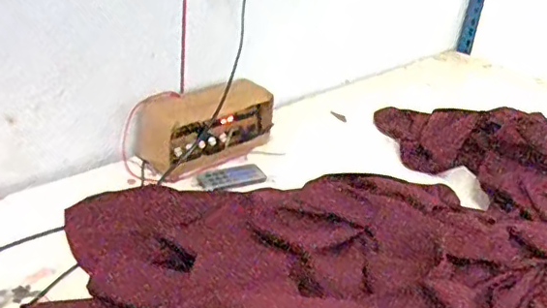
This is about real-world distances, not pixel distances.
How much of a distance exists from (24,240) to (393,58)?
2.651 ft

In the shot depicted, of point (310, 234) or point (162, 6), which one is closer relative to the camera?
point (310, 234)

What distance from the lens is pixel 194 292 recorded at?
1.500 feet

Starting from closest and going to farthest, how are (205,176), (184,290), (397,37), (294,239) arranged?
(184,290)
(294,239)
(205,176)
(397,37)

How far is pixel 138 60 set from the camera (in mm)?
777

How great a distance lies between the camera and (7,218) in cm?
61.7

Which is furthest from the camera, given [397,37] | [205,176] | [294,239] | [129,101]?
[397,37]

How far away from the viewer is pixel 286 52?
0.979 m

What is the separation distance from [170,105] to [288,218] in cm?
27.1

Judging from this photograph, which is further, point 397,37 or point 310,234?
point 397,37

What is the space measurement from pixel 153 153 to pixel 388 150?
34.6 cm

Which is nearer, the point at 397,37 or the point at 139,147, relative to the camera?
the point at 139,147

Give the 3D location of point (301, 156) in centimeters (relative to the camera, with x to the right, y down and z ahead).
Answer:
(3.9, 0.3, 78.3)

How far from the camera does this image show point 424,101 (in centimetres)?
107.8

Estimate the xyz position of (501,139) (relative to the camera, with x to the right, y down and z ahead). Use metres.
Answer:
(0.307, -0.019, 0.748)

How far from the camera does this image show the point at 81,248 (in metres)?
0.581

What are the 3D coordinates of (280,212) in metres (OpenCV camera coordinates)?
(0.007, 0.058, 0.558)

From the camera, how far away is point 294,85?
103.2 centimetres

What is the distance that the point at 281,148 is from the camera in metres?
0.789

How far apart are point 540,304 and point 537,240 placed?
0.280 feet

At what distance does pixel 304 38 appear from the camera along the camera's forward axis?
1005 mm

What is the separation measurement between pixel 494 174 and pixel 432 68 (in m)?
0.499

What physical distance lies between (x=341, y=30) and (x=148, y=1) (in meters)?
0.423
